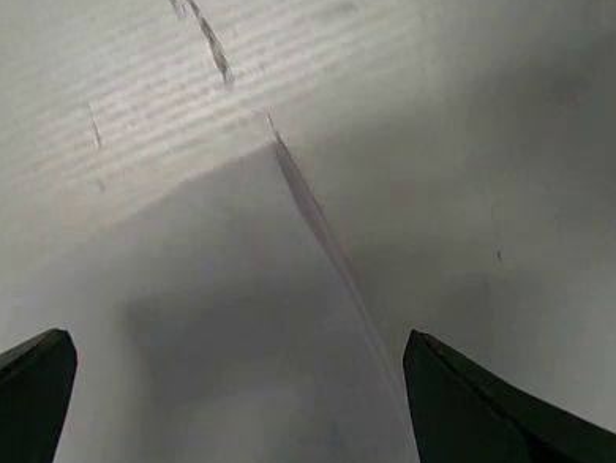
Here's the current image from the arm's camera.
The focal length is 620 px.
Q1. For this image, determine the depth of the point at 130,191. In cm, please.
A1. ~16.7 centimeters

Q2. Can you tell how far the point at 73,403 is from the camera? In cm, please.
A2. ~17.7 centimeters

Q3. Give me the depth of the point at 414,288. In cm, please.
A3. ~17.2 centimeters

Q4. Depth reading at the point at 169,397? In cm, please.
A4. ~17.7 centimeters

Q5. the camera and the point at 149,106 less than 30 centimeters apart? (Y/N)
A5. Y

